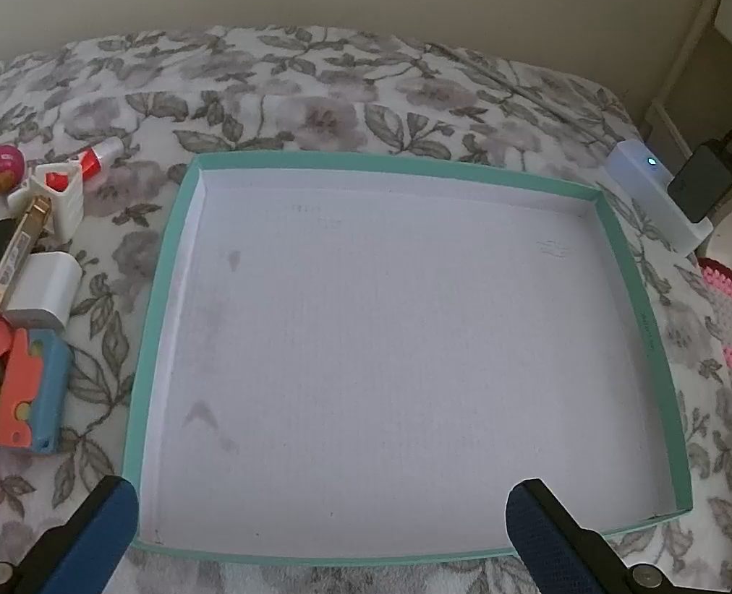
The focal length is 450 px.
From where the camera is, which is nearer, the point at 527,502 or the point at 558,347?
the point at 527,502

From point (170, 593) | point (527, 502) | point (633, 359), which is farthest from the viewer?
point (633, 359)

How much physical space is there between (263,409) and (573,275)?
220mm

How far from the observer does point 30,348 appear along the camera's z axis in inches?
7.65

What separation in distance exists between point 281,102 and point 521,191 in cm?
19.7

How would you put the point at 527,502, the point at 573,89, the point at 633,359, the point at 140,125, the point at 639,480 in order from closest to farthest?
the point at 527,502
the point at 639,480
the point at 633,359
the point at 140,125
the point at 573,89

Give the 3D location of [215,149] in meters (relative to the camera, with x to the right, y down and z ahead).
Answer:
(-0.110, -0.114, 0.310)

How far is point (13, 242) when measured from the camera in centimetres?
20.4

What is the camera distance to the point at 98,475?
0.183 meters

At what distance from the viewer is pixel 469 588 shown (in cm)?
17.7

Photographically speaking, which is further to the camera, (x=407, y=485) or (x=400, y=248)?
(x=400, y=248)

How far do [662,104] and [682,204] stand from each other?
29.0 cm

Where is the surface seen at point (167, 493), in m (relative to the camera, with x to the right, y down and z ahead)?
(-0.094, 0.093, 0.183)

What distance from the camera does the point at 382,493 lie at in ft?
0.646

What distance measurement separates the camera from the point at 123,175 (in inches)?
11.50

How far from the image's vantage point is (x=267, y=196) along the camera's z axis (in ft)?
0.940

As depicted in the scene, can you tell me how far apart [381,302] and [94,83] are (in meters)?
0.388

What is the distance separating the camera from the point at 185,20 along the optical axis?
45.3cm

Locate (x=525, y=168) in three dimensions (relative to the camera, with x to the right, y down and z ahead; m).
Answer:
(0.131, -0.106, 0.338)

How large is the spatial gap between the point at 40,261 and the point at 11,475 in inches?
5.07

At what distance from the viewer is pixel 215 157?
0.266m

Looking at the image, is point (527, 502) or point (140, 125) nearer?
point (527, 502)

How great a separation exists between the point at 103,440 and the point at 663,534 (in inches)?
12.99
